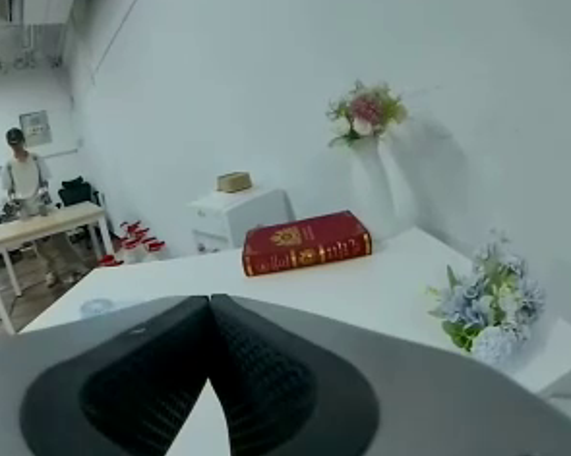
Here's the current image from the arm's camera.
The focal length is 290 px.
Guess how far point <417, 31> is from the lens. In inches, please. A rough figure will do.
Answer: Roughly 24 inches
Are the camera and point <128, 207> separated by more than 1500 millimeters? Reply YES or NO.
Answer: YES
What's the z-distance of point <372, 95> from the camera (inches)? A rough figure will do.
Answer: Roughly 23 inches
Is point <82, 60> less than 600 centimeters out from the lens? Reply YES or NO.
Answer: YES
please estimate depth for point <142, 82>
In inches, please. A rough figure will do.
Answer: Roughly 66 inches
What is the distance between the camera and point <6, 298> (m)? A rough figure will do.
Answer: Roughly 2.22 meters
